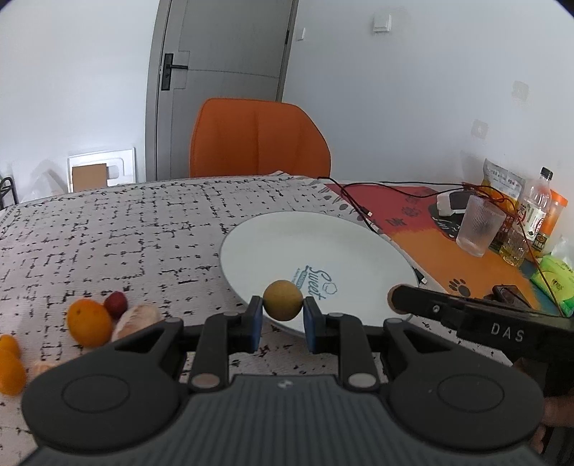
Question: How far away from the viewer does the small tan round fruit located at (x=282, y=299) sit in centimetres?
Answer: roughly 14.0 cm

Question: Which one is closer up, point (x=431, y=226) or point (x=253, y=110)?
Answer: point (x=431, y=226)

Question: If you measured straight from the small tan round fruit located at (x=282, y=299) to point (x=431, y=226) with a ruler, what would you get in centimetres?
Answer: roughly 48.4 cm

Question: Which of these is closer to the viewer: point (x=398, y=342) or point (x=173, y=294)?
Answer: point (x=398, y=342)

